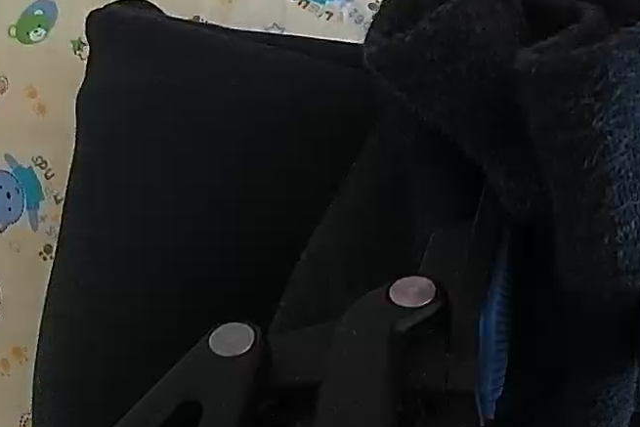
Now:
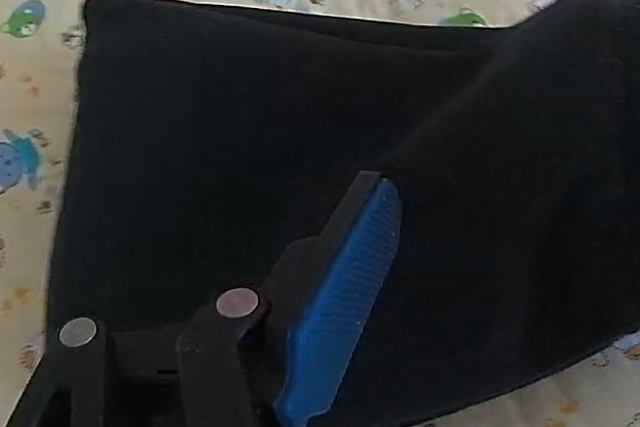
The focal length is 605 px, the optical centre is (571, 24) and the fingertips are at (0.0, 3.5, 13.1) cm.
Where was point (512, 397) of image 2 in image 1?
out of view
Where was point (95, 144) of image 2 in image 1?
[92, 186]
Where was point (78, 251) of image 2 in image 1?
[74, 309]
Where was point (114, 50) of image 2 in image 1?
[114, 79]
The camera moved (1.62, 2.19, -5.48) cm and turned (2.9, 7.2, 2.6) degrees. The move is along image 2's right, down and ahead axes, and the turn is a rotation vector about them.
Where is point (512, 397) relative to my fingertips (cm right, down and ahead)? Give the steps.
In image 1: out of view, so can't triangulate
Depth ≈ 18.5 cm
Right of the camera ≈ -2.1 cm
Down from the camera ≈ 13.3 cm
Offset = (right, down, depth) - fingertips = (-2.1, 13.3, 18.5) - (0.0, 3.5, 13.1) = (-2.1, 9.8, 5.4) cm
Between the fingers? no
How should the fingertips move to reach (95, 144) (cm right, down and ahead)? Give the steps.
In image 1: (92, 186)
Lens distortion: large, but it has little effect on this depth
Without the rotation = (92, 186) rotated by (-2.9, -7.2, -2.6) degrees = (-46, 268)
Parallax in x = -46 - 95 = -141 px
Pixels from centre = -46 - 571 = -617 px
Depth = (focal length · move right - pixels from centre · move ahead) / parallax = (605 · 1.62 - (-617) · (-5.48)) / (-141) = (980.1 - 3381.16) / (-141) = -2401.06 / (-141) = 17.0 cm
Right of the camera ≈ -17.7 cm
Down from the camera ≈ 4.5 cm
Offset = (right, down, depth) - fingertips = (-17.7, 4.5, 17.0) - (0.0, 3.5, 13.1) = (-17.7, 1.0, 3.9) cm
Between the fingers? no
